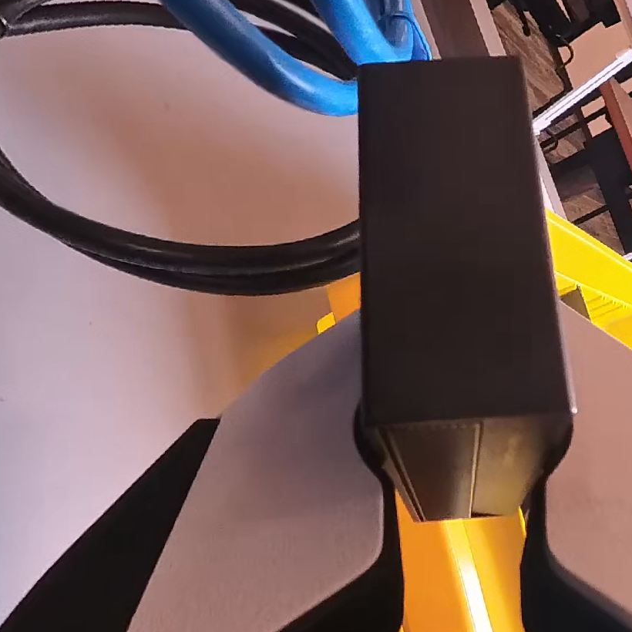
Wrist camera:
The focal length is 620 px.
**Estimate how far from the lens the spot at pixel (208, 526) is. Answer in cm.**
Close to 8 cm.

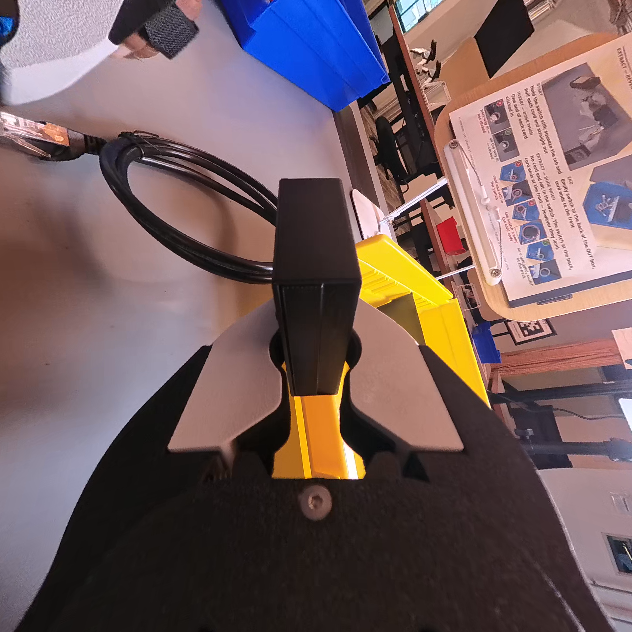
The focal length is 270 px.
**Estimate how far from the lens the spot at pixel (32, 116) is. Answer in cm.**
Close to 13 cm.

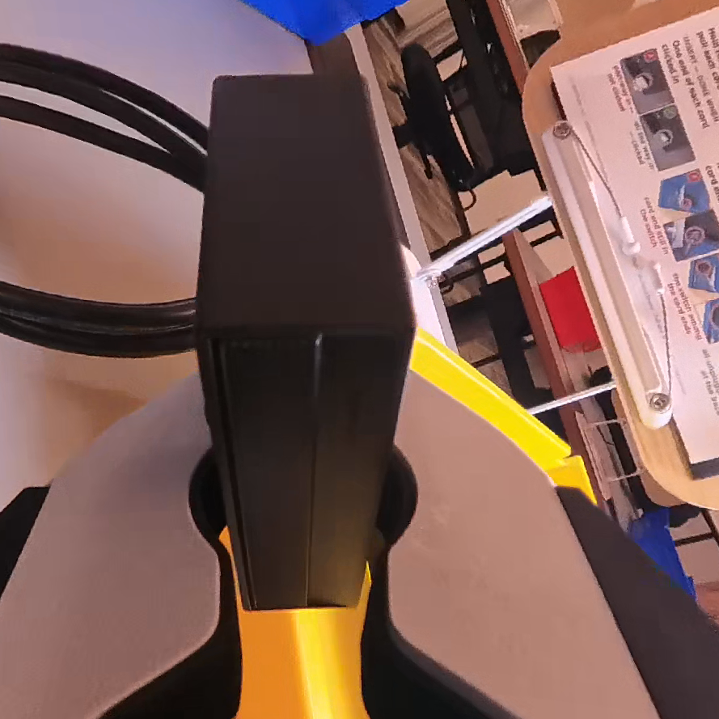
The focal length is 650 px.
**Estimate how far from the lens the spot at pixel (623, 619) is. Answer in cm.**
Close to 7 cm.

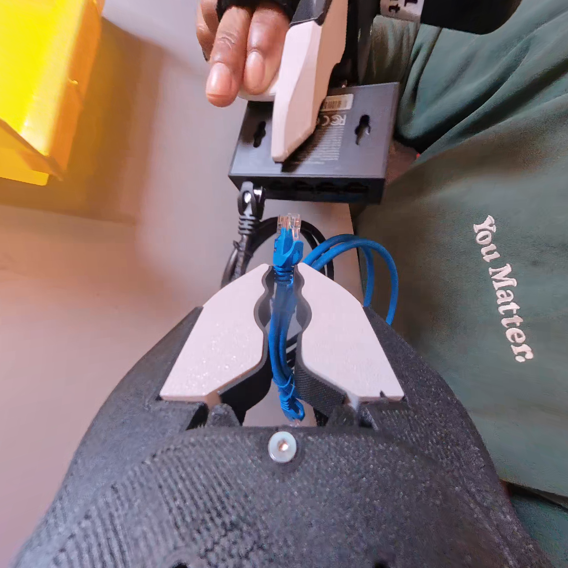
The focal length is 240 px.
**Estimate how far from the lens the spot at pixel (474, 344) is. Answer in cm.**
Close to 22 cm.

